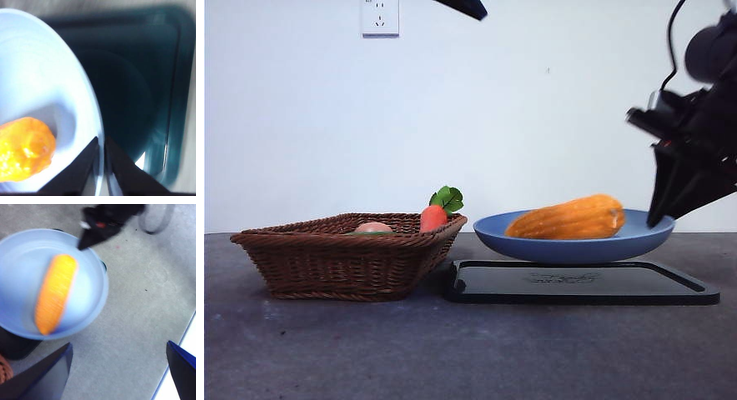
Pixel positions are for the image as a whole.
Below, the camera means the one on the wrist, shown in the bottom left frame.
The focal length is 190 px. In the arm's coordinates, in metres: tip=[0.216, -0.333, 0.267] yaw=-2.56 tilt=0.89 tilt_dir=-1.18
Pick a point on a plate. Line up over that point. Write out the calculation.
Plate: at (90, 302)
Spot straight below the gripper: (89, 384)
Gap right in the picture ≈ -0.013 m
Gap up in the picture ≈ 0.144 m
Picture right, in the arm's axes = (cos(yaw), sin(yaw)) = (cos(-2.56), sin(-2.56)) = (-0.836, -0.549)
Picture up, in the arm's axes = (-sin(yaw), cos(yaw)) = (0.549, -0.836)
Move = gap right * picture right + gap up * picture up = -0.013 * (-0.836, -0.549) + 0.144 * (0.549, -0.836) = (0.090, -0.113) m
Goal = tip + move = (0.216, -0.333) + (0.090, -0.113) = (0.306, -0.446) m
Length of the move = sqrt(0.090^2 + (-0.113)^2) = 0.144 m
Lined up before the move (within 0.02 m)? 0.144 >= 0.02, so no
